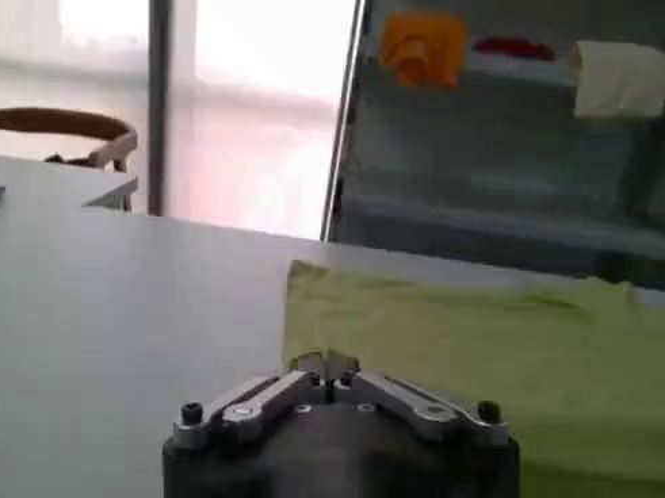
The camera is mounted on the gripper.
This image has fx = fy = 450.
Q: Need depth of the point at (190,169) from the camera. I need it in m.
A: 1.69
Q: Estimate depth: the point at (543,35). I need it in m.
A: 1.36
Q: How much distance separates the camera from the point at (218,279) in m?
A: 0.44
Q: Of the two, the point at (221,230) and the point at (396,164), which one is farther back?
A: point at (396,164)
